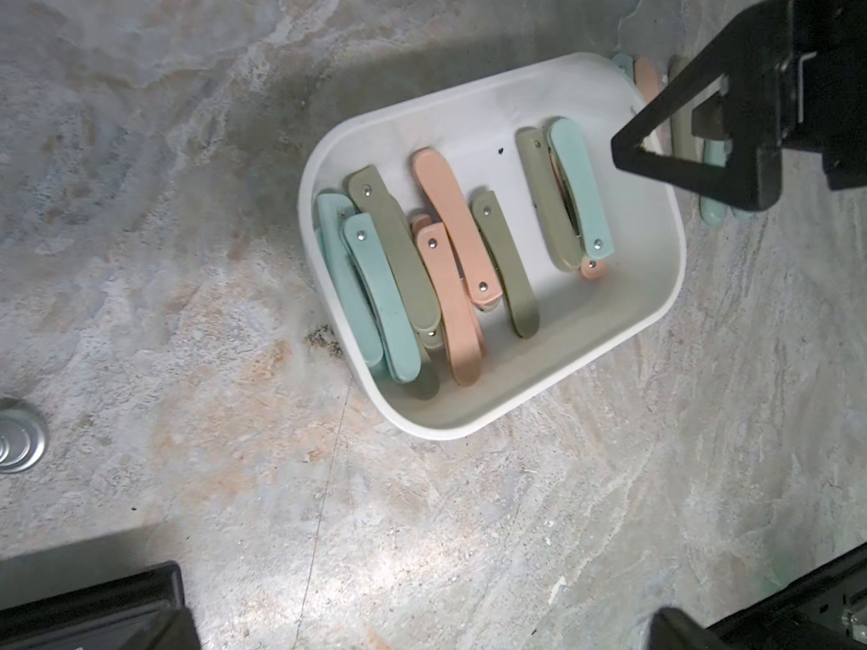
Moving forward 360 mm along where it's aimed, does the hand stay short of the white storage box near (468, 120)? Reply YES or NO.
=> NO
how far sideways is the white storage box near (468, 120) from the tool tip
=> Probably 32 mm right.
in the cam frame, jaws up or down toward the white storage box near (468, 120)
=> Shift up.
